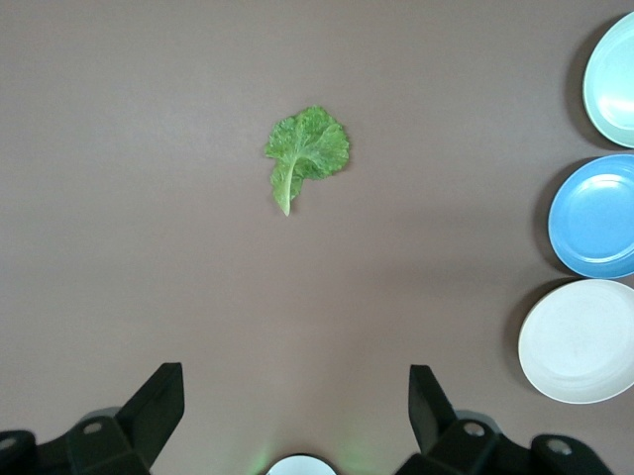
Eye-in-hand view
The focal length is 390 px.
What distance separates the lettuce located at (315,145) from the camera? Tell me briefly.
=> Measured from the camera, the lettuce located at (315,145) is 60.1cm away.
From where this photo was taken, how far away is the surface at (192,444)? Tell me briefly.
=> Along the camera's viewing axis, the surface at (192,444) is 73.6cm out.
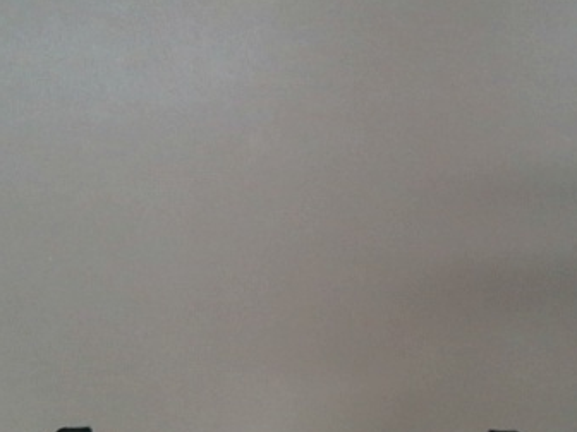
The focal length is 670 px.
What distance separates the surface at (335,390) from the camera? Tell me briefly.
=> Measured from the camera, the surface at (335,390) is 66.5cm away.
From where this photo was taken, how far away is the surface at (110,119)? Tell me briefly.
=> Along the camera's viewing axis, the surface at (110,119) is 64.0cm out.
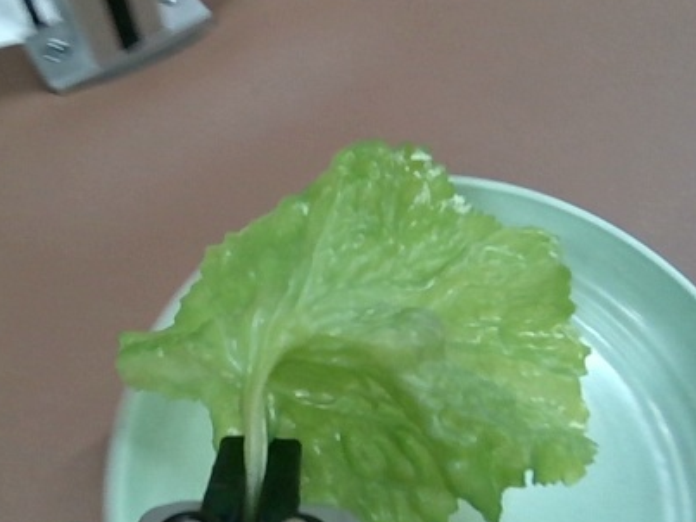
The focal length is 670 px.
What distance separates the metal bracket located at (95,18) from the camera? Tell me briefly.
=> Measured from the camera, the metal bracket located at (95,18) is 27.0cm away.
From where this photo was taken, how far away is the mint green plate located at (693,521)? Tell me briefly.
=> Along the camera's viewing axis, the mint green plate located at (693,521) is 20.4cm out.
